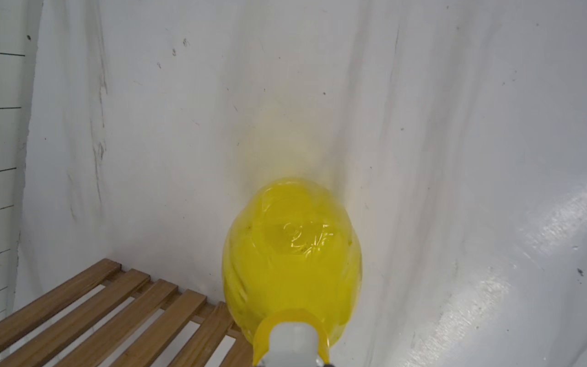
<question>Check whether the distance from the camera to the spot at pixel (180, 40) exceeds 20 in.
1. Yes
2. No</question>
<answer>2</answer>
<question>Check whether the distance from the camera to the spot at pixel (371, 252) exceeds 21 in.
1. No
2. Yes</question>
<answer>1</answer>
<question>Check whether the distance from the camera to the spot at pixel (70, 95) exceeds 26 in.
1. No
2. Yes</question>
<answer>1</answer>
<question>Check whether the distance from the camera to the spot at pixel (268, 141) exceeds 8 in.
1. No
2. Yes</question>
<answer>2</answer>
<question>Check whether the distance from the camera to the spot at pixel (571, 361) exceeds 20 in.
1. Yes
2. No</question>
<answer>2</answer>
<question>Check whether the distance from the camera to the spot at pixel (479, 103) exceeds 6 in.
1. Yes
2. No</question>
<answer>1</answer>
